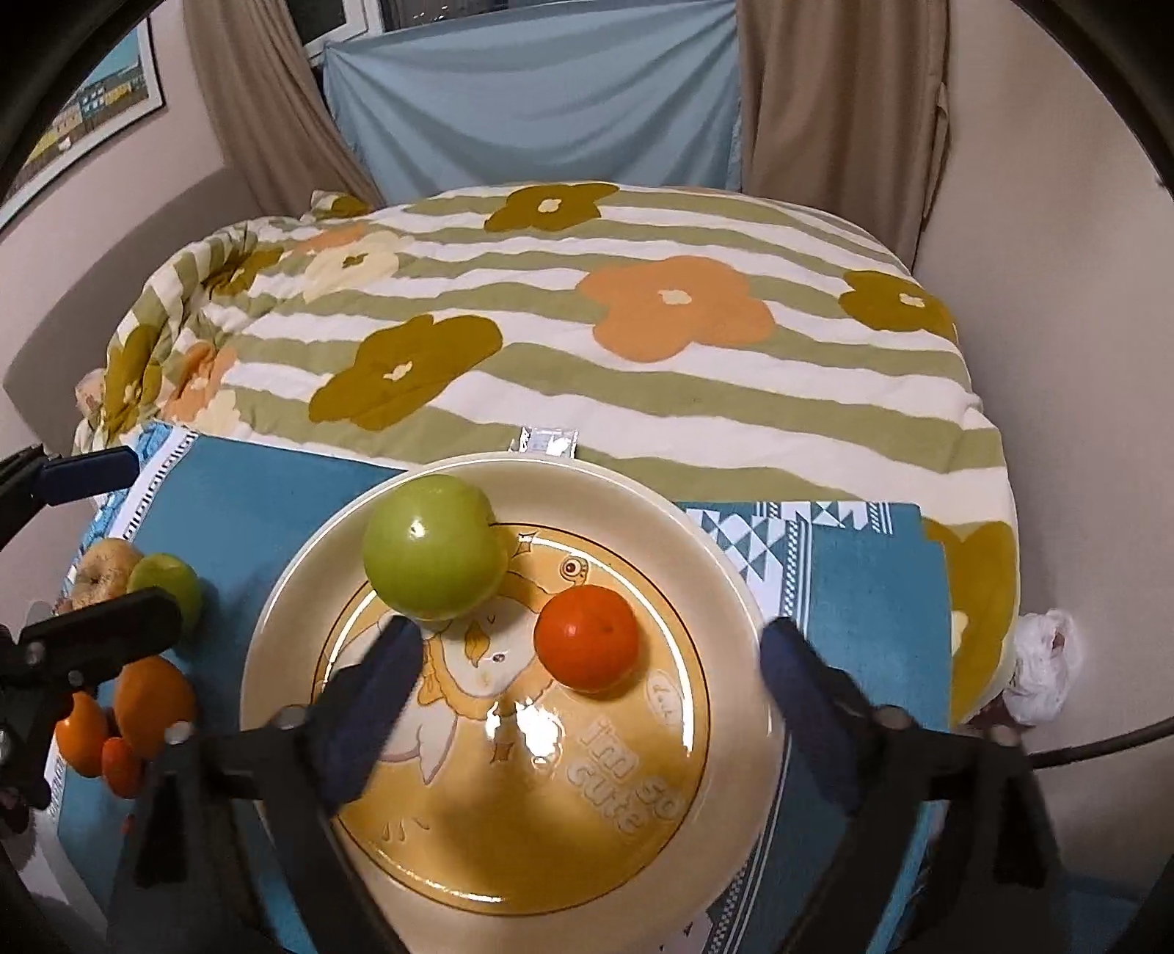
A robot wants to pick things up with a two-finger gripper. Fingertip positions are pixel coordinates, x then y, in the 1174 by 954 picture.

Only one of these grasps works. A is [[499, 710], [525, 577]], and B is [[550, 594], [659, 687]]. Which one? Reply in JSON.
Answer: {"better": "B", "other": "misses"}

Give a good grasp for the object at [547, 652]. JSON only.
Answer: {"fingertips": [[515, 675], [663, 621]]}

